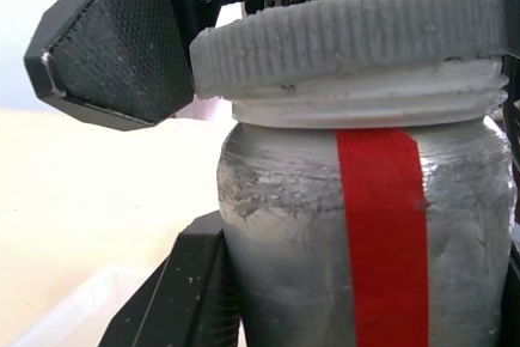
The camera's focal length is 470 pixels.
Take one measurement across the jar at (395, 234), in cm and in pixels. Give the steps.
Actual size ≈ 4.1 cm
Opposite edges: (229, 246), (509, 227)
Size in the image = √((509 − 229)² + (246 − 227)²) = 281 px
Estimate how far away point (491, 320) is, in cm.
6.8
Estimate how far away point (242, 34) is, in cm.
6.2
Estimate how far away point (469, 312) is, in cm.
6.5
